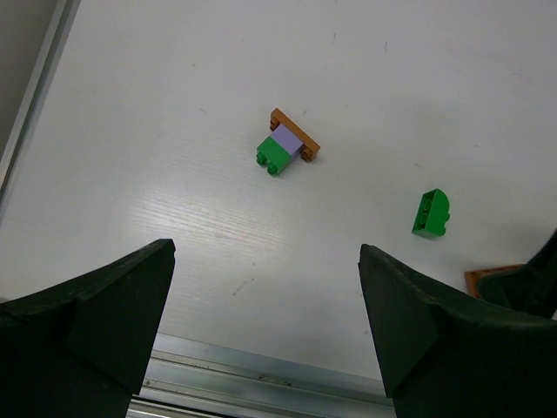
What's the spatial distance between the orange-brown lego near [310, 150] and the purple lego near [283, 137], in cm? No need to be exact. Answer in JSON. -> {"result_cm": 3}
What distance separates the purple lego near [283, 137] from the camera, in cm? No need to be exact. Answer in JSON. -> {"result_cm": 35}
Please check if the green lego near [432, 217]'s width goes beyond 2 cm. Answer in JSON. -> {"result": true}
